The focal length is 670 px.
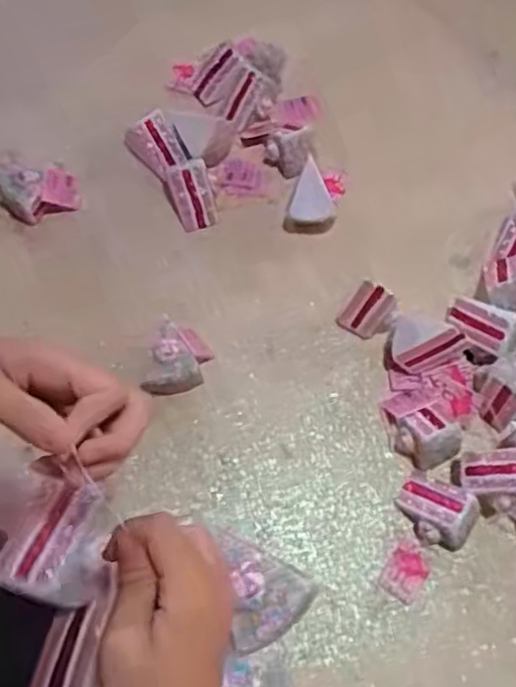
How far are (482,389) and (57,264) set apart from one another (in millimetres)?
574

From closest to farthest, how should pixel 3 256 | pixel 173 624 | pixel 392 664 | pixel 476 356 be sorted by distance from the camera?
pixel 173 624, pixel 392 664, pixel 476 356, pixel 3 256

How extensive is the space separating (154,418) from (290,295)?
0.772 feet

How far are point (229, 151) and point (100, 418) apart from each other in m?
0.65

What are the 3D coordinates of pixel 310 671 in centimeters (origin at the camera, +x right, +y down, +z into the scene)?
(5.7, 34.6, 72.0)

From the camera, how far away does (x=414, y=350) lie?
77.6 cm

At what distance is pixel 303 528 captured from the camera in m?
0.77

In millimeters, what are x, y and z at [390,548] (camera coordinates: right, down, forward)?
(150, 231, 759)

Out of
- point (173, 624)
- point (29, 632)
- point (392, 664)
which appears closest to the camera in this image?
point (173, 624)

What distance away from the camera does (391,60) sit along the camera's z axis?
1066 millimetres

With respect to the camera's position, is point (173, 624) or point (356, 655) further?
point (356, 655)

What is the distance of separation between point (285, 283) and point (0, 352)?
0.56m

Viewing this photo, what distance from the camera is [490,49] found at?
100.2 centimetres

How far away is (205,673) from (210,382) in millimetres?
515

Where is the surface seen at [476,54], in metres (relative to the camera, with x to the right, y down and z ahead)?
(0.339, -0.449, 1.001)

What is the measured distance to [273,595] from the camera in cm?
46.6

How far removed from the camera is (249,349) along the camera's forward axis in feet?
2.79

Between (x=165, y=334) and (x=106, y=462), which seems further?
(x=165, y=334)

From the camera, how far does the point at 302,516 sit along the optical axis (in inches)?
30.47

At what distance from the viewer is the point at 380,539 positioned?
0.76 meters

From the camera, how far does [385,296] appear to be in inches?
30.41

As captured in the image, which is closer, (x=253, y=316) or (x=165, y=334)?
(x=165, y=334)

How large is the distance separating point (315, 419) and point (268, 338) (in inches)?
4.86
